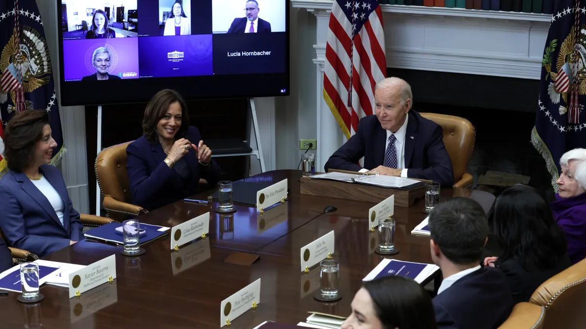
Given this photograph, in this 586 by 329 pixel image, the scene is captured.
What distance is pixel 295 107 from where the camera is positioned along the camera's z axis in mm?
5914

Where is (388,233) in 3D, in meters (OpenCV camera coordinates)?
(0.35, 0.25, 2.63)

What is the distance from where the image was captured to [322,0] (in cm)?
532

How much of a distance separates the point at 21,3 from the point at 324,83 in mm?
2146

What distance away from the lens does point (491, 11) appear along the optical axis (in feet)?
15.3

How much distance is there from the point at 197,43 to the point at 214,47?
13 cm

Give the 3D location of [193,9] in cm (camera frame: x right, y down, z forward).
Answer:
(-71, -111, 509)

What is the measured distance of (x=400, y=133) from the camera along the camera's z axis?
3.94m

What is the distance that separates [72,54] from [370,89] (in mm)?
2092

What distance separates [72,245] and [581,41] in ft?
10.5

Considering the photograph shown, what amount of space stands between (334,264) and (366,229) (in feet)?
2.41

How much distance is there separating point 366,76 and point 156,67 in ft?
4.93

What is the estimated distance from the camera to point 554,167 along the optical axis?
4512mm

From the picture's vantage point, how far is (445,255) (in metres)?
2.11

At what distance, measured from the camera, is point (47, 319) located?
2.08m

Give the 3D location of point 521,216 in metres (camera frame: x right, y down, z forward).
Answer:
(0.80, 0.18, 2.52)

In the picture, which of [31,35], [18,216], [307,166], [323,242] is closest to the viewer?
[323,242]

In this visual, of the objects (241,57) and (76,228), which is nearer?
(76,228)

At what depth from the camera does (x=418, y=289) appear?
151 cm

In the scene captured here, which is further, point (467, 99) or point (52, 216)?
point (467, 99)

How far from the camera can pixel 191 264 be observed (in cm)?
254

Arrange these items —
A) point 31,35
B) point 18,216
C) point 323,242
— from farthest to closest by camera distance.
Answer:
point 31,35 > point 18,216 > point 323,242

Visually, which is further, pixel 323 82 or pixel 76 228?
pixel 323 82
